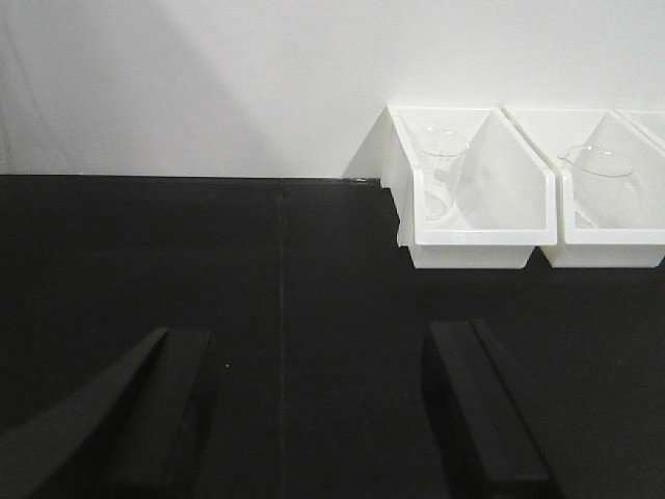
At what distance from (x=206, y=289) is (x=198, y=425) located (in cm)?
46.2

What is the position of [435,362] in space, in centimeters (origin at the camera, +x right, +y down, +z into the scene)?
(2.2, 2.6, 10.0)

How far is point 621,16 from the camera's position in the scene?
64.0cm

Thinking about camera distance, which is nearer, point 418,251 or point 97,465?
point 97,465

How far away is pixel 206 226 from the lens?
636 millimetres

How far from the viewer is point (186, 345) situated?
10.3 centimetres

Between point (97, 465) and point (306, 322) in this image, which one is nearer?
point (97, 465)

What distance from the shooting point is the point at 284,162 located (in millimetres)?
728

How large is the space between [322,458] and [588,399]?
24.1 centimetres

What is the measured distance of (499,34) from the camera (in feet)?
2.109

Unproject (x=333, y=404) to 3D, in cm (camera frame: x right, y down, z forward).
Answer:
(1.0, 15.2, 43.6)

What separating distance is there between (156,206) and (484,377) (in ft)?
2.051

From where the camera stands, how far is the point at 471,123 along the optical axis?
69.0cm

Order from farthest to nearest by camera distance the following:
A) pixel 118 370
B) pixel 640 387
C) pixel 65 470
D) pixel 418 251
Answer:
pixel 418 251
pixel 640 387
pixel 118 370
pixel 65 470

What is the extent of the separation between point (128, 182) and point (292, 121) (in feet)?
0.796

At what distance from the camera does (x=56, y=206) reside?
65.5cm

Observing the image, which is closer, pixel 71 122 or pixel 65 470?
pixel 65 470

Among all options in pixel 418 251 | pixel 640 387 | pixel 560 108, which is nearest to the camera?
pixel 640 387

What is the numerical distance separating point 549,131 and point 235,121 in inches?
16.94

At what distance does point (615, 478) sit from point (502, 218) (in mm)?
587

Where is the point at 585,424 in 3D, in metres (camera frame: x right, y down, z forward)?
(0.222, 0.166, 0.432)

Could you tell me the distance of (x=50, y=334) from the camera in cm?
48.3

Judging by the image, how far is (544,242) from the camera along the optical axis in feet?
1.779
